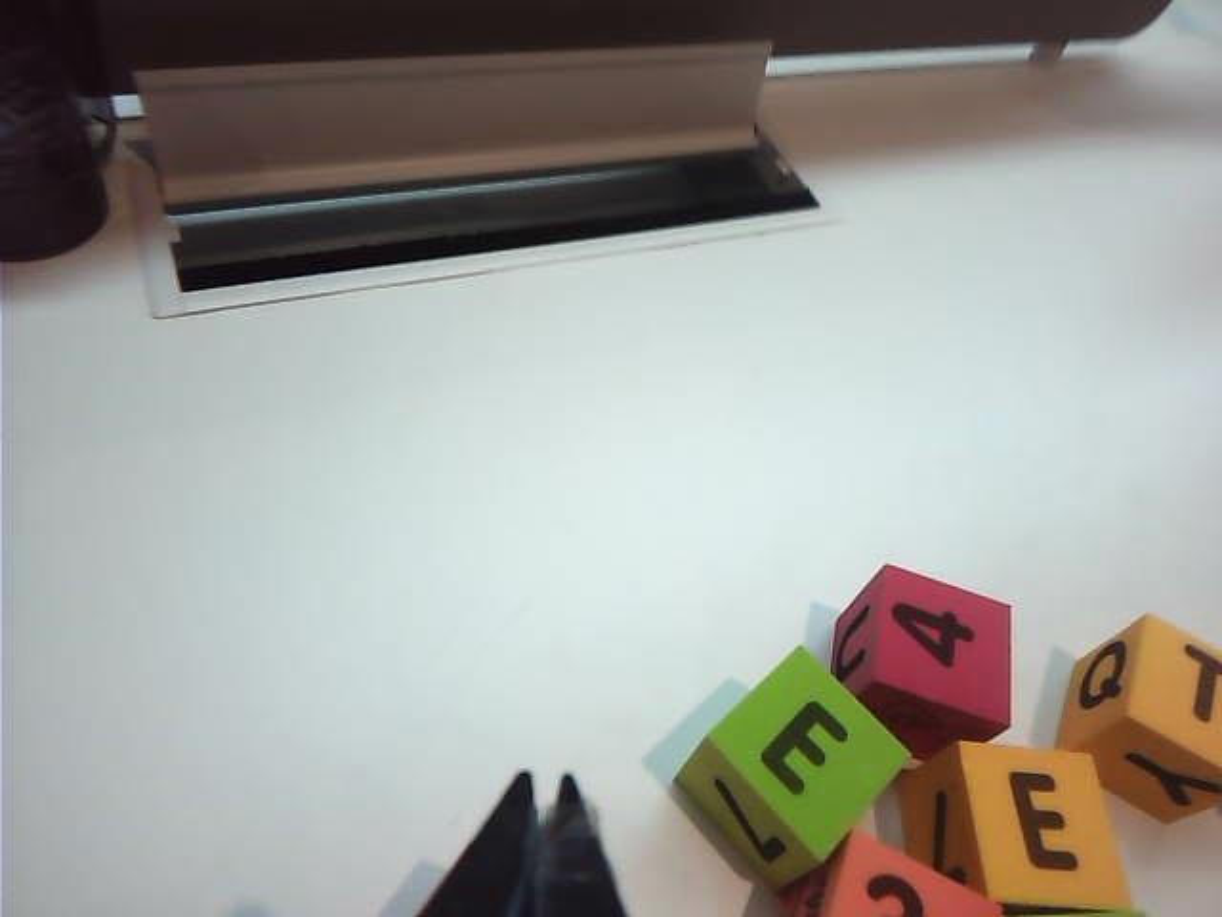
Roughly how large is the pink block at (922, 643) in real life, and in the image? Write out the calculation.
Physical size ≈ 7.0 cm
Opposite edges: (922, 575), (922, 757)
Apparent size = 757 − 575 = 182 px
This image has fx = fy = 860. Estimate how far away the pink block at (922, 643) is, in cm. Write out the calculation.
Distance from the camera = focal length × physical size ÷ apparent size = 860 × 7.0 ÷ 182 = 33.1 cm
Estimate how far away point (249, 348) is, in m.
0.41
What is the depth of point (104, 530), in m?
0.34
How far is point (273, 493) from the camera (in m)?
0.36
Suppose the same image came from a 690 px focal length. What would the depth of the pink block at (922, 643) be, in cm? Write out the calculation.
Distance from the camera = focal length × physical size ÷ apparent size = 690 × 7.0 ÷ 182 = 26.5 cm
